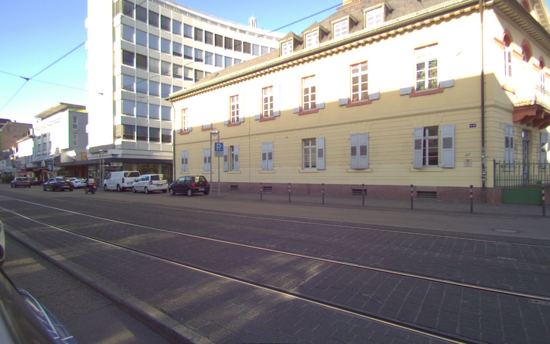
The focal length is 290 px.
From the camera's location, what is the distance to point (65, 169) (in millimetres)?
53132

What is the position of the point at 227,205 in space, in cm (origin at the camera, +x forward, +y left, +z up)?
(1486, 224, -171)

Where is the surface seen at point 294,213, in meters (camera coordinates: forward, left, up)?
(11.17, -0.91, -1.61)

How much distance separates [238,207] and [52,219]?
23.1ft

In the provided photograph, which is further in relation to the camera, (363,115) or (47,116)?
(47,116)

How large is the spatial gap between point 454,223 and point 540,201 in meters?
6.79

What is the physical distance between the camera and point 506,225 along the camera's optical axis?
7950 mm

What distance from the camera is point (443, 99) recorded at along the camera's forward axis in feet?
45.7

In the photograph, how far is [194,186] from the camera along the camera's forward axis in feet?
66.3

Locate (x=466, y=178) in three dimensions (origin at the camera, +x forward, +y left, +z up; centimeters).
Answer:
(1331, -913, -32)

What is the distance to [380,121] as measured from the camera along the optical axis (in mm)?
15798

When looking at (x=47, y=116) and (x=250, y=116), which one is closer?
(x=250, y=116)

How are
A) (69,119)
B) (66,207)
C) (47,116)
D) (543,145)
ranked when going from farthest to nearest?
1. (47,116)
2. (69,119)
3. (543,145)
4. (66,207)

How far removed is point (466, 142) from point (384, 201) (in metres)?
4.51

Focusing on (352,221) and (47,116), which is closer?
(352,221)

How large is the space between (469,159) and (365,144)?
4962 millimetres

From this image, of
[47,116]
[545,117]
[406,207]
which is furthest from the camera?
[47,116]

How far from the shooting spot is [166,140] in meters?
41.9

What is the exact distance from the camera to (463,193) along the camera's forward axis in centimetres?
1337

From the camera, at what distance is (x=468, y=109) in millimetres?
13240

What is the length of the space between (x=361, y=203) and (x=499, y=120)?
23.5 ft

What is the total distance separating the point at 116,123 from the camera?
38.0 meters

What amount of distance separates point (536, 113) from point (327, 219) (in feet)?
39.5
